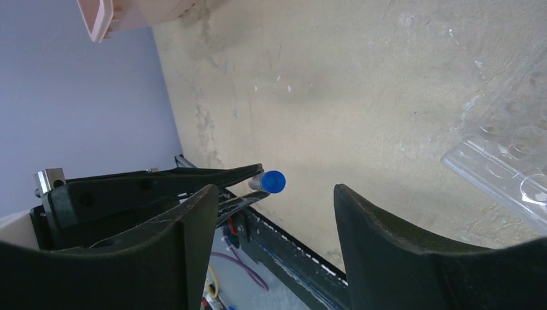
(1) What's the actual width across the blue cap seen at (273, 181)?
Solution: approx. 0.014m
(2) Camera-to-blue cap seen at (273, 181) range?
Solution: approx. 0.160m
